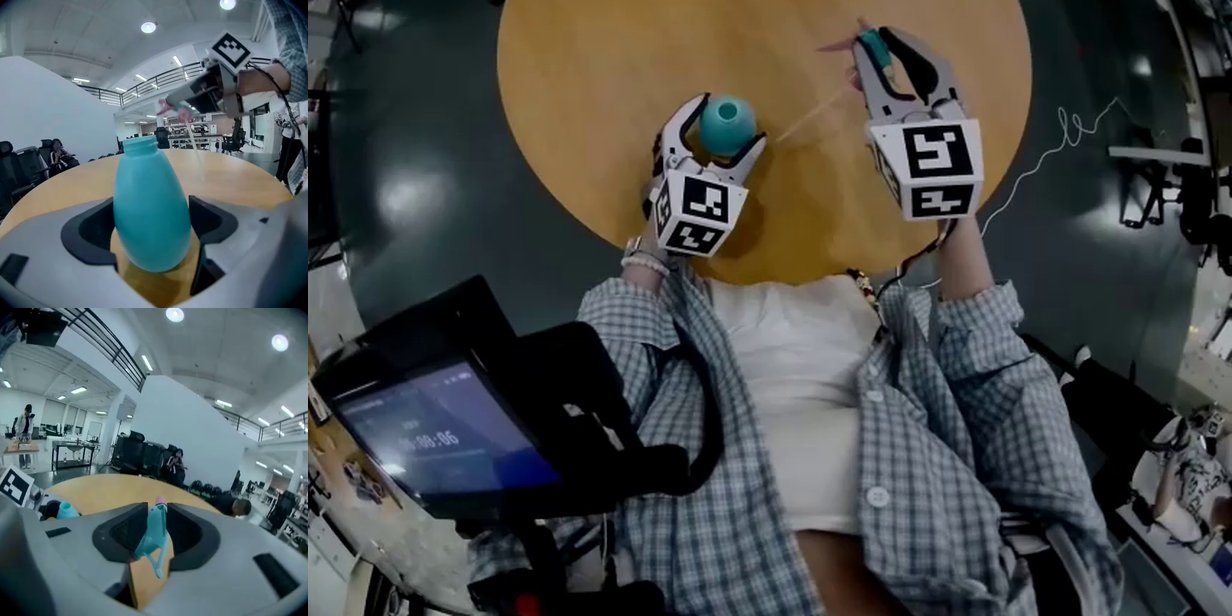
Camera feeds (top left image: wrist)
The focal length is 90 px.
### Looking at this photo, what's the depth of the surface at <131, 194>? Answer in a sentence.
Relative to the camera, the surface at <131, 194> sits at a depth of 6.6 centimetres.

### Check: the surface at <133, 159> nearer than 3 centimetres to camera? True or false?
False.

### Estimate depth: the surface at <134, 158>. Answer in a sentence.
The estimated depth of the surface at <134, 158> from the camera is 7.1 centimetres.

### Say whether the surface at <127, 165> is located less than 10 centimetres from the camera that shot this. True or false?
True.

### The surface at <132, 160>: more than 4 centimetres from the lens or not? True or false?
True.

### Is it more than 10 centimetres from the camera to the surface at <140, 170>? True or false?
False.

